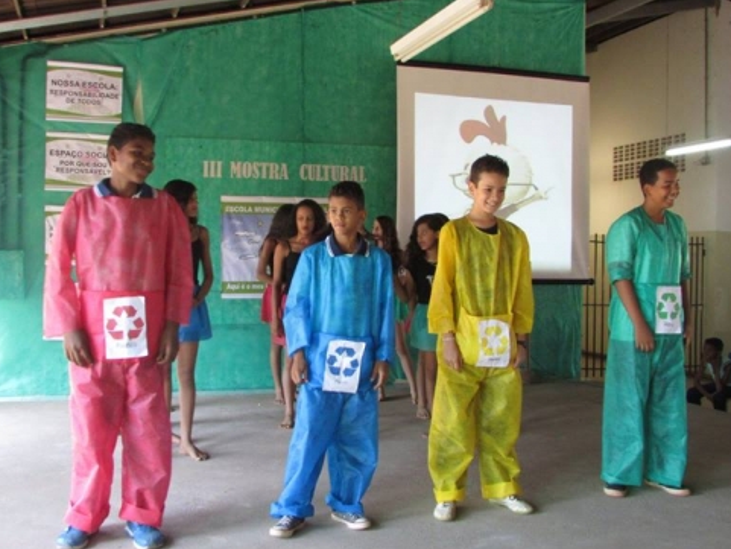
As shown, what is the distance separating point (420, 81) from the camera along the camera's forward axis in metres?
6.14

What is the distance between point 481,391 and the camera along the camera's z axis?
3121mm

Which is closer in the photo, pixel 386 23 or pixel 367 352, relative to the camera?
pixel 367 352

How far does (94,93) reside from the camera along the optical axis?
18.5 ft

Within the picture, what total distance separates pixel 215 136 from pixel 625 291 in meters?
3.65

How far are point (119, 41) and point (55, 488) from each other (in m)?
3.64

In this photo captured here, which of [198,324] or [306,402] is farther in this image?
[198,324]

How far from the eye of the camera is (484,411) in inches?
123

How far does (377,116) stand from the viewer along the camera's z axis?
6358 millimetres

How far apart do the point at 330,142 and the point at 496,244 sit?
3.40m

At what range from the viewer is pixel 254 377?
19.7 ft

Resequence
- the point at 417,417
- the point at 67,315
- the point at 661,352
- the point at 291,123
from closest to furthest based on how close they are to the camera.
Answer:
the point at 67,315, the point at 661,352, the point at 417,417, the point at 291,123

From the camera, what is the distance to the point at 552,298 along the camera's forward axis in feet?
22.3

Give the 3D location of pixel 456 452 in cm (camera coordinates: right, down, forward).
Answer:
(36, 71, 304)

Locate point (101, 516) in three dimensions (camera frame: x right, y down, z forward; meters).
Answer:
(-0.95, 0.86, 2.70)

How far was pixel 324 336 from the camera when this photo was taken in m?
2.83

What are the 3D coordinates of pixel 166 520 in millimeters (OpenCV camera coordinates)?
(-774, 957, 2936)

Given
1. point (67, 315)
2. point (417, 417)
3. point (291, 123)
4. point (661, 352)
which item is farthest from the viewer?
point (291, 123)

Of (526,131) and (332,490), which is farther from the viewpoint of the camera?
(526,131)

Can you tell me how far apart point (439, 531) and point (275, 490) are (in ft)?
2.74

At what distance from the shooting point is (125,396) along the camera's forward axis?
269cm

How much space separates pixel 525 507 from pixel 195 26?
4.48 m

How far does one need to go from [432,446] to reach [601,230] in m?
9.43
